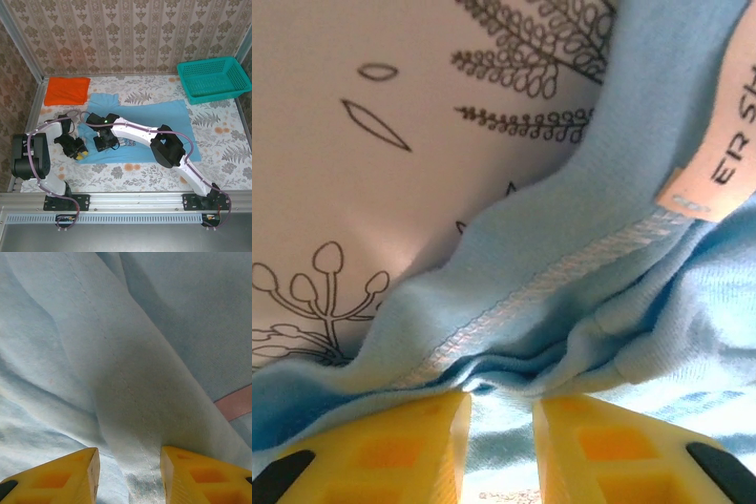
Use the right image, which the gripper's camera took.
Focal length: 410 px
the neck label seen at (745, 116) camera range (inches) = 2
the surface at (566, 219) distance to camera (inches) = 2
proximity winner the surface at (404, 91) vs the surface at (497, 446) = surface at (404, 91)
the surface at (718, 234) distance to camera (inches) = 3
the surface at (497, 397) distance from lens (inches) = 3
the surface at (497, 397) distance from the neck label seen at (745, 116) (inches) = 3
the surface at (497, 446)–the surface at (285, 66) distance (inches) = 4
